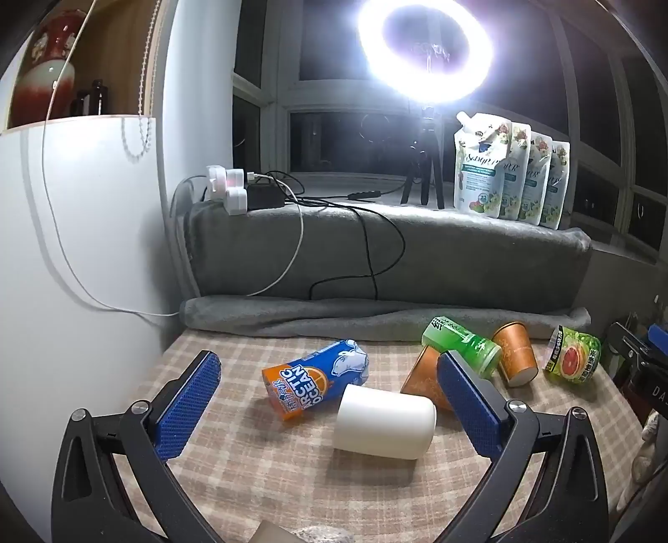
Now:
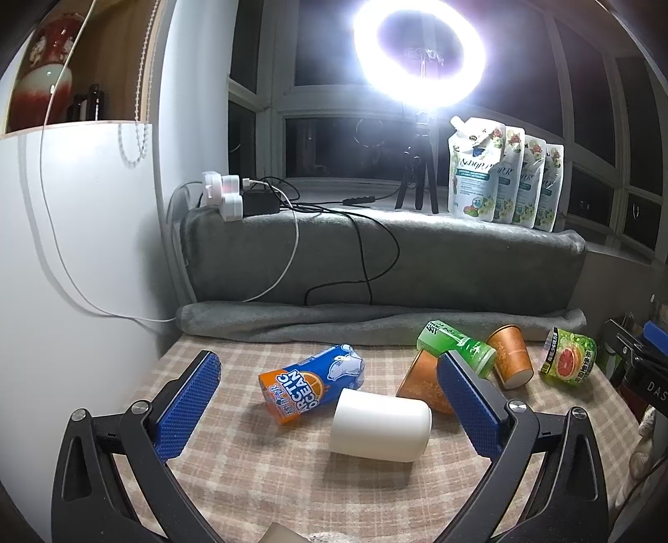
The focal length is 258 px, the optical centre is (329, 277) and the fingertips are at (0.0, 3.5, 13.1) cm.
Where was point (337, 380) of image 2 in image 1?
[341, 375]
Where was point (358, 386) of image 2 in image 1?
[363, 382]
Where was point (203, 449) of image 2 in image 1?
[205, 445]
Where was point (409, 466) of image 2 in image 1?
[413, 463]
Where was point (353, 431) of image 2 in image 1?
[357, 428]
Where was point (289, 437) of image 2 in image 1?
[292, 433]
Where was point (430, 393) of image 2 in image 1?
[435, 390]
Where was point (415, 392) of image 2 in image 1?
[419, 388]
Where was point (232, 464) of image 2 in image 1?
[235, 460]
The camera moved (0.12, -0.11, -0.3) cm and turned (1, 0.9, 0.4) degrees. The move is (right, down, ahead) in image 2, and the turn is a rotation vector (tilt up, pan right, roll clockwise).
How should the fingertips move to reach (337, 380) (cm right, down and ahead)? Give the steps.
Same point in image 1: (341, 375)
Lens distortion: small
Corrected for the turn = (341, 375) rotated by (-1, -0.9, -0.4) degrees = (338, 380)
Parallax in x = 338 − 337 = 1 px, too small to triangulate
Depth by eye ≈ 27.9 cm
Right of the camera ≈ 1.0 cm
Down from the camera ≈ 11.8 cm
Offset = (right, down, depth) − fingertips = (1.0, 11.8, 27.9) − (0.0, 3.5, 13.1) = (1.0, 8.3, 14.8) cm
Would closing now pinch that exact spot? no
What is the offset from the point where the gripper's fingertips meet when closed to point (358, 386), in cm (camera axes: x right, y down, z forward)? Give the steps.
Same point in image 1: (363, 382)
Lens distortion: small
Corrected for the turn = (363, 382) rotated by (-1, -0.9, -0.4) degrees = (360, 387)
Parallax in x = 360 − 358 = 2 px, too small to triangulate
Depth by eye ≈ 30.0 cm
Right of the camera ≈ 3.7 cm
Down from the camera ≈ 13.7 cm
Offset = (right, down, depth) − fingertips = (3.7, 13.7, 30.0) − (0.0, 3.5, 13.1) = (3.7, 10.2, 16.9) cm
Would closing now pinch that exact spot? no
